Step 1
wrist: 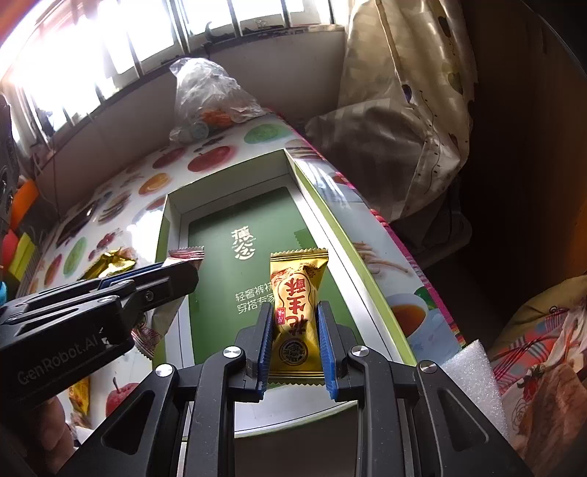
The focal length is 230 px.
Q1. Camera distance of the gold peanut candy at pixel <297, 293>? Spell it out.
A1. five inches

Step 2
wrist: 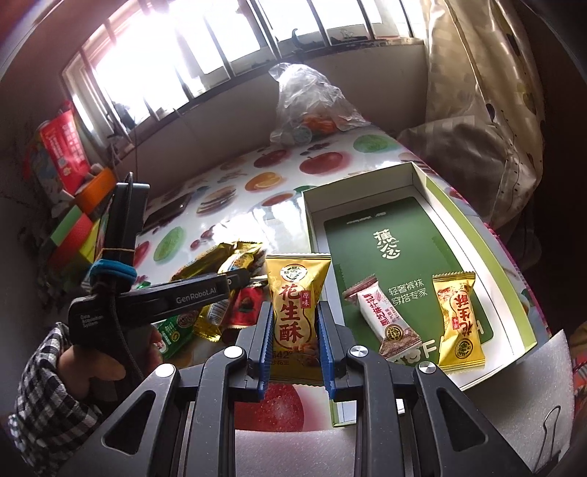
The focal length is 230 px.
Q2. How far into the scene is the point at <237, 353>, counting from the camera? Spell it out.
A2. three inches

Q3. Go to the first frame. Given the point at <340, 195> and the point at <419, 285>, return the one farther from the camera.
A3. the point at <340, 195>

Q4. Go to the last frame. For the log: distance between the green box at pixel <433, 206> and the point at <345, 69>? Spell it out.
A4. twenty inches

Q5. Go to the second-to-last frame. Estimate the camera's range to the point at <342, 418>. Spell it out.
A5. four inches

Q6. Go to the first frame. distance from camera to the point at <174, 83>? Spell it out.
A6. sixteen inches

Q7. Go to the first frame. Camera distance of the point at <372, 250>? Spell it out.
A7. seven inches

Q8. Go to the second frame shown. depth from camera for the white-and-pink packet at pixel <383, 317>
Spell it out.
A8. six inches

